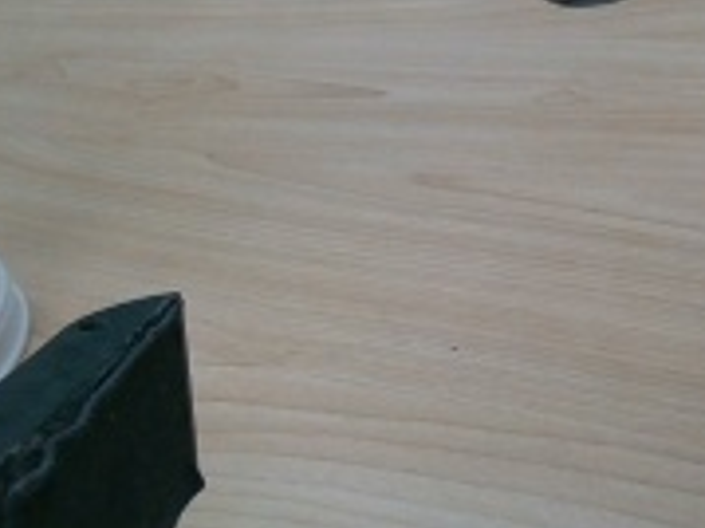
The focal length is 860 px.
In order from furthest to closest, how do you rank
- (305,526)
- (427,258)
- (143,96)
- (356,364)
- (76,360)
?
(143,96) > (427,258) > (356,364) > (305,526) > (76,360)

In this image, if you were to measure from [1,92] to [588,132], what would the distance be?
0.939 ft

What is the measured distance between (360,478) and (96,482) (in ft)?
0.474

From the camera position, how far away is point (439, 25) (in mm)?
390

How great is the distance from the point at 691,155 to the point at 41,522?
259 millimetres

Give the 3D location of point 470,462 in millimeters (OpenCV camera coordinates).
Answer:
(30, 50, 211)

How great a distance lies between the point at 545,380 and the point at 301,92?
0.637 feet

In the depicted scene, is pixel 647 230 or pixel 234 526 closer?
pixel 234 526

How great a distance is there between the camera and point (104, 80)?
0.421 meters

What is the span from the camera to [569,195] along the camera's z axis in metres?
0.279

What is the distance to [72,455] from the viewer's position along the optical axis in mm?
74

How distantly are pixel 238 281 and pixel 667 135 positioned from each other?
0.511ft

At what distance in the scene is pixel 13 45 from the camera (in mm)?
477

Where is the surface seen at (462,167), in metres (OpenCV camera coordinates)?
(0.040, -0.035, 0.305)

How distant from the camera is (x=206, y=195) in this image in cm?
32.8

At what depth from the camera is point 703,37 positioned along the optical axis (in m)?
0.333

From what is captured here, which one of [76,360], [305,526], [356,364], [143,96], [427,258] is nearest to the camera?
[76,360]

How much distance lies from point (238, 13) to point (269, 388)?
25.9 cm

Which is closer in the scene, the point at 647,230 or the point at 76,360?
the point at 76,360

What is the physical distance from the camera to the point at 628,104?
31.1 cm

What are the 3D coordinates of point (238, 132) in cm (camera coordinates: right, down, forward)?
(-4.5, -5.3, 35.7)

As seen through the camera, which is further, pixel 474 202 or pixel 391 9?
pixel 391 9

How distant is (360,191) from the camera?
0.309m
